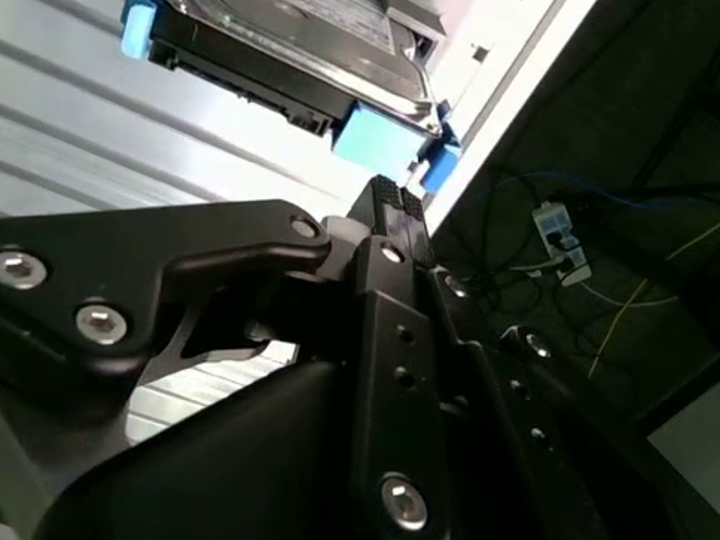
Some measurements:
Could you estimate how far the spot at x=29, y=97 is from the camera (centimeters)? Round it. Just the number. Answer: 35
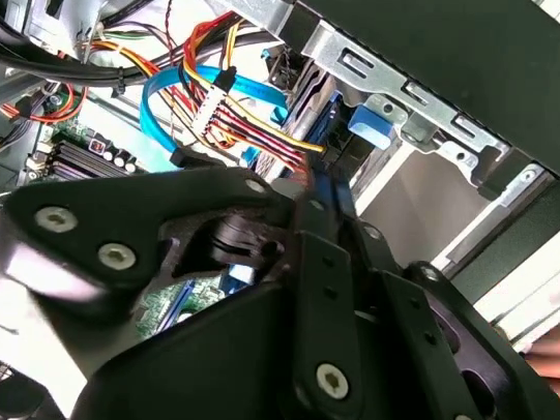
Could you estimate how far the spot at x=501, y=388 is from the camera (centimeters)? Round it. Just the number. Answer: 9
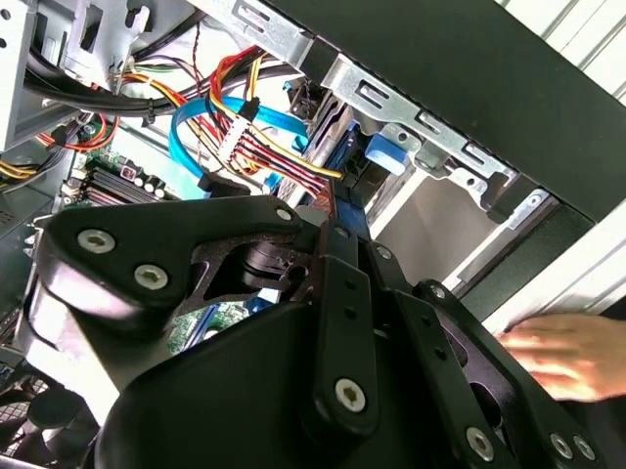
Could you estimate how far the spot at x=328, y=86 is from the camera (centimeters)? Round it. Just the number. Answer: 13
